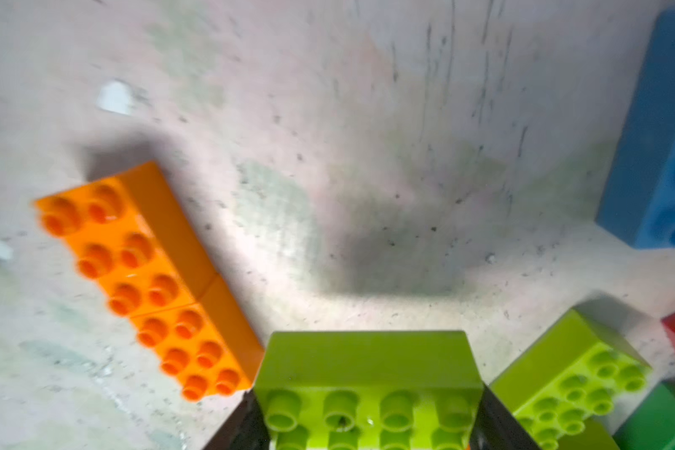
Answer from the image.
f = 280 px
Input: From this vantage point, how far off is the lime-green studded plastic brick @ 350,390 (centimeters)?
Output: 7.8 cm.
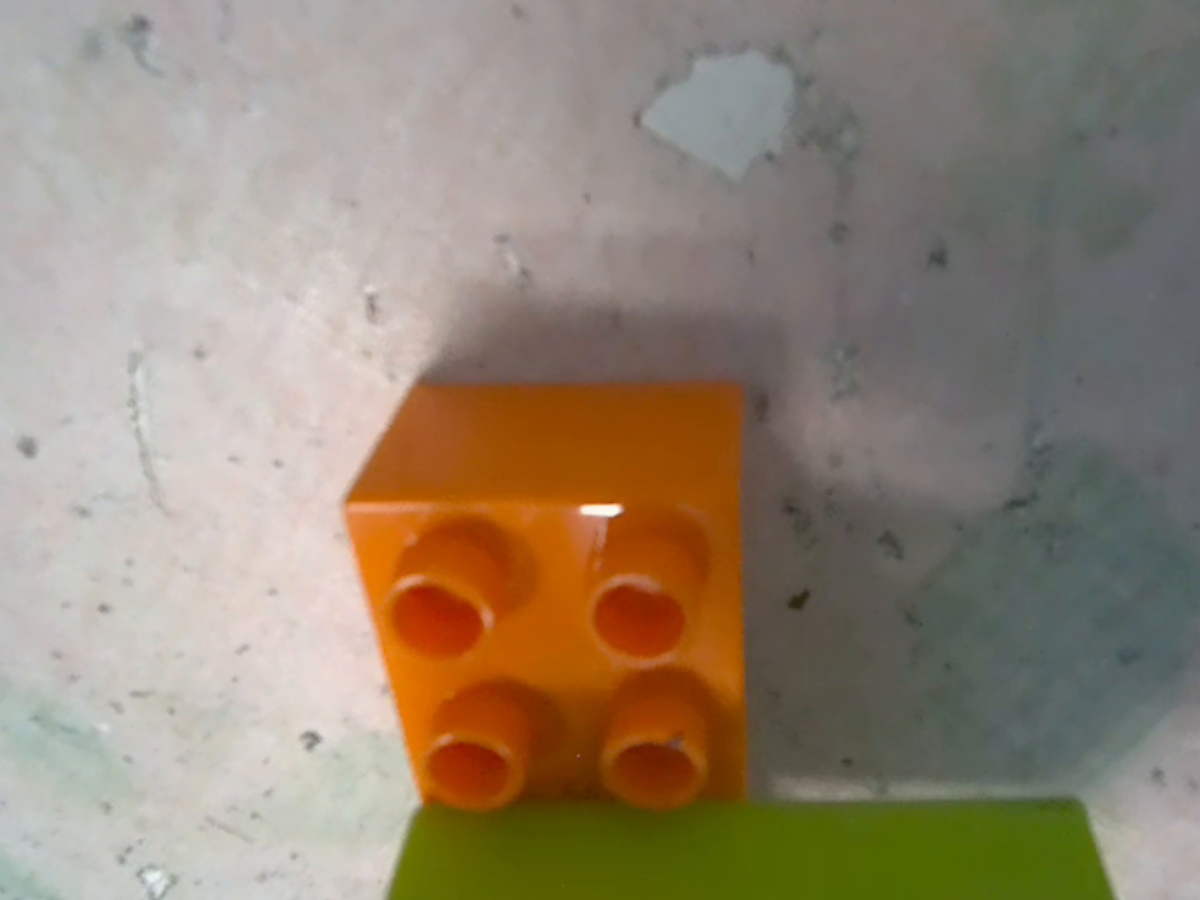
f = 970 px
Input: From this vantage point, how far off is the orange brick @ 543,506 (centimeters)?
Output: 7.4 cm.
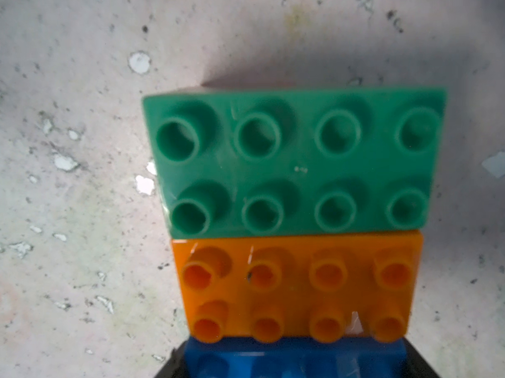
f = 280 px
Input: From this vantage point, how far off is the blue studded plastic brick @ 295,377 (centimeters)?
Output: 8.3 cm.
